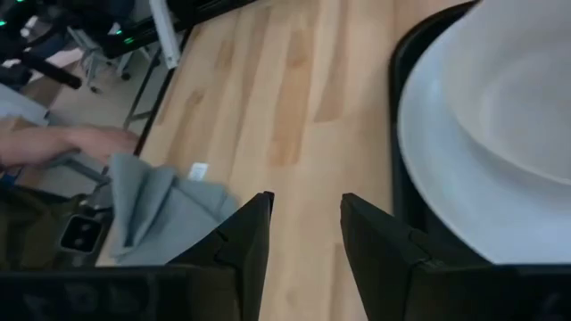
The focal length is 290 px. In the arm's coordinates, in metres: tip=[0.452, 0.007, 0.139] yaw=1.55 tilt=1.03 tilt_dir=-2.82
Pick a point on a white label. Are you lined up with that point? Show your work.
White label: pixel (199, 168)
Going straight down, the gripper lands at: (391, 277)
Gap right in the image ≈ -0.206 m
Gap up in the image ≈ 0.146 m
Image right, in the arm's axes = (cos(yaw), sin(yaw)) = (cos(1.55), sin(1.55)) = (0.021, 1.000)
Image up, in the arm's axes = (-sin(yaw), cos(yaw)) = (-1.000, 0.021)
Move = gap right * image right + gap up * image up = -0.206 * (0.021, 1.000) + 0.146 * (-1.000, 0.021) = (-0.150, -0.203) m
Target = tip + move = (0.452, 0.007) + (-0.150, -0.203) = (0.302, -0.196) m
Length of the move = sqrt((-0.150)^2 + (-0.203)^2) = 0.252 m
Lined up (within 0.02 m)? 0.252 >= 0.02, so no
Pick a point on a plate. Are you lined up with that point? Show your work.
Plate: pixel (502, 206)
Going straight down, the gripper lands at: (391, 277)
Gap right in the image ≈ 0.082 m
Gap up in the image ≈ 0.037 m
Image right, in the arm's axes = (cos(yaw), sin(yaw)) = (cos(1.55), sin(1.55)) = (0.021, 1.000)
Image up, in the arm's axes = (-sin(yaw), cos(yaw)) = (-1.000, 0.021)
Move = gap right * image right + gap up * image up = 0.082 * (0.021, 1.000) + 0.037 * (-1.000, 0.021) = (-0.035, 0.083) m
Target = tip + move = (0.452, 0.007) + (-0.035, 0.083) = (0.417, 0.090) m
Length of the move = sqrt((-0.035)^2 + 0.083^2) = 0.090 m
Lined up (within 0.02 m)? 0.090 >= 0.02, so no
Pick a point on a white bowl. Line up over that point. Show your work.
White bowl: pixel (506, 85)
Going straight down, the gripper lands at: (391, 277)
Gap right in the image ≈ 0.118 m
Gap up in the image ≈ 0.131 m
Image right, in the arm's axes = (cos(yaw), sin(yaw)) = (cos(1.55), sin(1.55)) = (0.021, 1.000)
Image up, in the arm's axes = (-sin(yaw), cos(yaw)) = (-1.000, 0.021)
Move = gap right * image right + gap up * image up = 0.118 * (0.021, 1.000) + 0.131 * (-1.000, 0.021) = (-0.129, 0.121) m
Target = tip + move = (0.452, 0.007) + (-0.129, 0.121) = (0.323, 0.128) m
Length of the move = sqrt((-0.129)^2 + 0.121^2) = 0.177 m
Already lined up (within 0.02 m)? 0.177 >= 0.02, so no
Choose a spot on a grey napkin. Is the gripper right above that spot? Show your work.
Grey napkin: pixel (171, 209)
Going straight down, the gripper lands at: (391, 277)
Gap right in the image ≈ -0.228 m
Gap up in the image ≈ 0.092 m
Image right, in the arm's axes = (cos(yaw), sin(yaw)) = (cos(1.55), sin(1.55)) = (0.021, 1.000)
Image up, in the arm's axes = (-sin(yaw), cos(yaw)) = (-1.000, 0.021)
Move = gap right * image right + gap up * image up = -0.228 * (0.021, 1.000) + 0.092 * (-1.000, 0.021) = (-0.097, -0.226) m
Target = tip + move = (0.452, 0.007) + (-0.097, -0.226) = (0.355, -0.219) m
Length of the move = sqrt((-0.097)^2 + (-0.226)^2) = 0.246 m
Lined up (within 0.02 m)? 0.246 >= 0.02, so no
